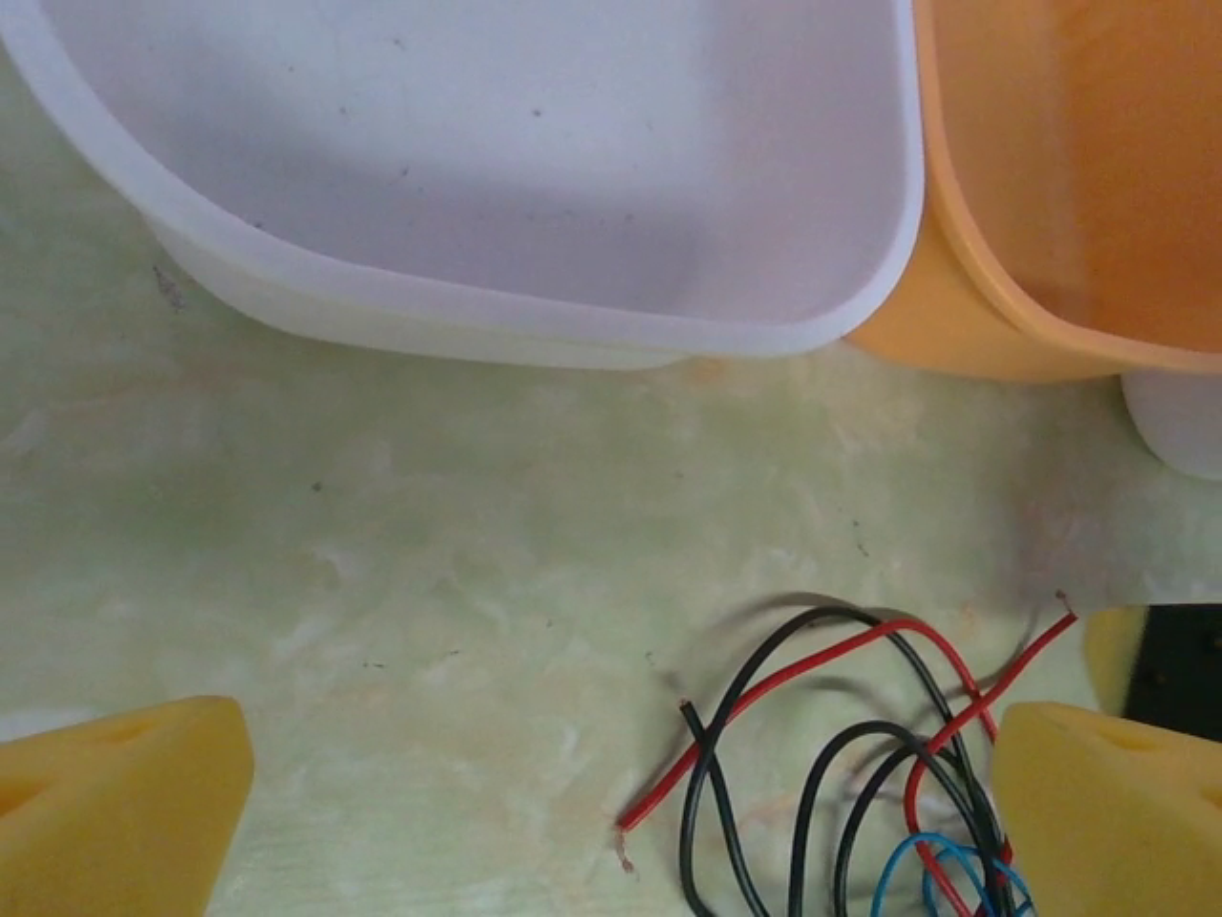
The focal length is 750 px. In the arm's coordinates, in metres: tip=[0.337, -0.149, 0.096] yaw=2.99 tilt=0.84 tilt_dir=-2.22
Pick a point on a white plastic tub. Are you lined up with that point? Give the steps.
White plastic tub: pixel (579, 182)
Going straight down, the gripper lands at: (448, 655)
Error right in the image ≈ 0.025 m
Error up in the image ≈ 0.119 m
Image right, in the arm's axes = (cos(yaw), sin(yaw)) = (cos(2.99), sin(2.99)) = (-0.989, 0.151)
Image up, in the arm's axes = (-sin(yaw), cos(yaw)) = (-0.151, -0.989)
Move = error right × image right + error up × image up = 0.025 × (-0.989, 0.151) + 0.119 × (-0.151, -0.989) = (-0.043, -0.114) m
New position = tip + move = (0.337, -0.149) + (-0.043, -0.114) = (0.294, -0.263) m
Length of the move = √((-0.043)² + (-0.114)²) = 0.122 m
Lined up (within 0.02 m)? 0.122 ≥ 0.02, so no
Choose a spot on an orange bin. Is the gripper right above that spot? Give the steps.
Orange bin: pixel (1066, 258)
Going straight down, the gripper lands at: (448, 655)
Error right in the image ≈ 0.226 m
Error up in the image ≈ 0.144 m
Image right, in the arm's axes = (cos(yaw), sin(yaw)) = (cos(2.99), sin(2.99)) = (-0.989, 0.151)
Image up, in the arm's axes = (-sin(yaw), cos(yaw)) = (-0.151, -0.989)
Move = error right × image right + error up × image up = 0.226 × (-0.989, 0.151) + 0.144 × (-0.151, -0.989) = (-0.245, -0.108) m
New position = tip + move = (0.337, -0.149) + (-0.245, -0.108) = (0.092, -0.257) m
Length of the move = √((-0.245)² + (-0.108)²) = 0.268 m
Lined up (within 0.02 m)? 0.268 ≥ 0.02, so no
